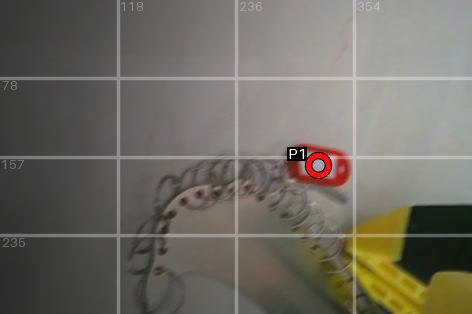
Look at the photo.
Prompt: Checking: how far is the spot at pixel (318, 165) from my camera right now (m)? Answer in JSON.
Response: {"value_m": 0.286}

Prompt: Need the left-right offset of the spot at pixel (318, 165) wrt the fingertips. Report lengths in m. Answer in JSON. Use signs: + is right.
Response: {"right_m": 0.082}

